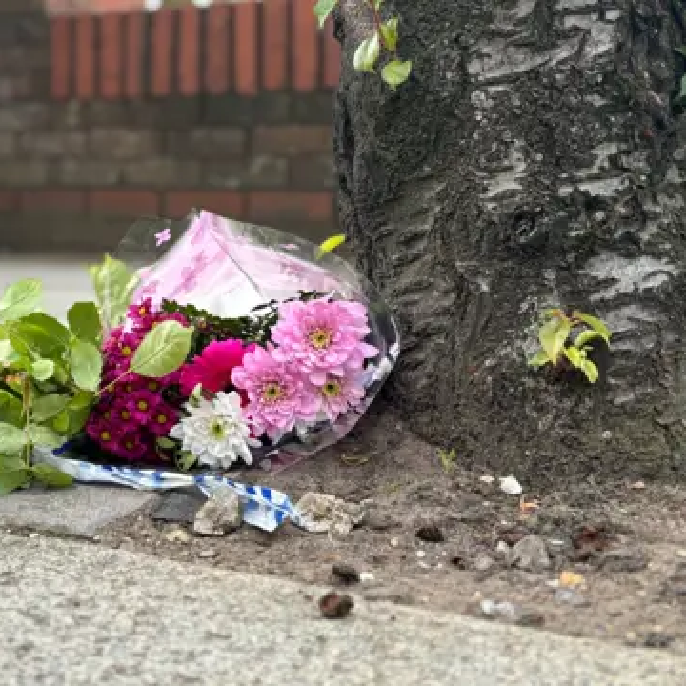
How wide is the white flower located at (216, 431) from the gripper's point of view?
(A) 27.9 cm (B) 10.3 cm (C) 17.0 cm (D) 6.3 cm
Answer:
(D) 6.3 cm
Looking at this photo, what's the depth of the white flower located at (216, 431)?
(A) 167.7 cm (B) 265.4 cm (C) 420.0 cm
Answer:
(A) 167.7 cm
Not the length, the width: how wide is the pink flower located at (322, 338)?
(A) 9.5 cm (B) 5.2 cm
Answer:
(A) 9.5 cm
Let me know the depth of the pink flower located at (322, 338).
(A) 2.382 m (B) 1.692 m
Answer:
(B) 1.692 m
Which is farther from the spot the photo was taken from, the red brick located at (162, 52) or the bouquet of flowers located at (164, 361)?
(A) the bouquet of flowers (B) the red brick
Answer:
(B) the red brick
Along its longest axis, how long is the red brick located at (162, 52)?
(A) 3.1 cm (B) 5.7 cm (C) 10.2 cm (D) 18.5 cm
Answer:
(D) 18.5 cm
